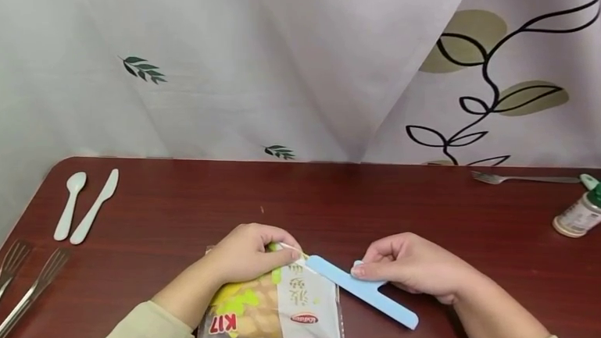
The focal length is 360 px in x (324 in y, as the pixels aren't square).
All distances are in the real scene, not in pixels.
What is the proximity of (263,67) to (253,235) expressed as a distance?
0.817ft

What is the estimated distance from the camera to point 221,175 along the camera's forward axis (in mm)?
644

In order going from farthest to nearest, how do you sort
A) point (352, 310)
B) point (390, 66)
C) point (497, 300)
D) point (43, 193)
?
point (43, 193) > point (352, 310) > point (497, 300) > point (390, 66)

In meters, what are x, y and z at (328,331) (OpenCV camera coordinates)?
(0.031, 0.212, 0.438)

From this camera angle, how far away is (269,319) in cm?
44.2

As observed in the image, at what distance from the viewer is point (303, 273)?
48.9 cm

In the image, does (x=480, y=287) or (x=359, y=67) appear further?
(x=480, y=287)

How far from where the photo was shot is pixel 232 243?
0.463 meters

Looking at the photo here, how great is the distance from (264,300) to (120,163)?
0.402 meters

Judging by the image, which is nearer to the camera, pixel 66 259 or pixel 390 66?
pixel 390 66

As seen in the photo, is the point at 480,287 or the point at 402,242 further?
the point at 402,242

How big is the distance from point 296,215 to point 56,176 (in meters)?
0.448

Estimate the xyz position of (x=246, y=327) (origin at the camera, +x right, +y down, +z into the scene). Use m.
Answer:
(-0.066, 0.215, 0.438)

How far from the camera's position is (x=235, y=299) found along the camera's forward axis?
1.487 feet

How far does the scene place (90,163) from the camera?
2.068ft

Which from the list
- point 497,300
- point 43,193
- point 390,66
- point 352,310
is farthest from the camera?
point 43,193

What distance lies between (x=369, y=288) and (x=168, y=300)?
25.2cm

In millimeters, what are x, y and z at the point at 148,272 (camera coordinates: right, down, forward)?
(-219, 168, 493)

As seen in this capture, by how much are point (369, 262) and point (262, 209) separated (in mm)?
186

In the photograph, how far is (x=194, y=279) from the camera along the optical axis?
1.394ft

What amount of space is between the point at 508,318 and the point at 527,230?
0.229m

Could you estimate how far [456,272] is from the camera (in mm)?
455

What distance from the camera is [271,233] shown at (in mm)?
490
